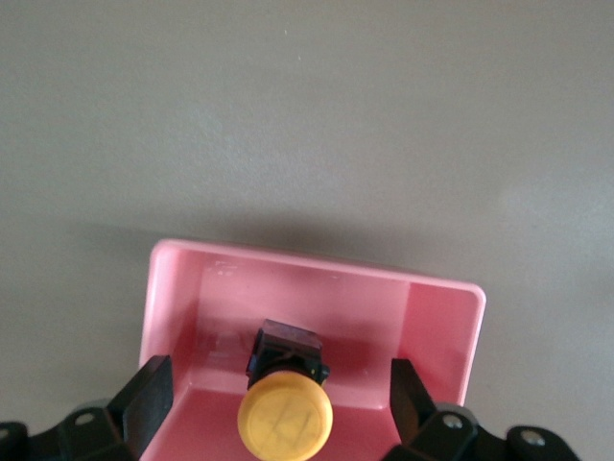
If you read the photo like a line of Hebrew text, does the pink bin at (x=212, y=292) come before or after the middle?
After.

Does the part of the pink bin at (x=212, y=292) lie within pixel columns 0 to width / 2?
Yes.

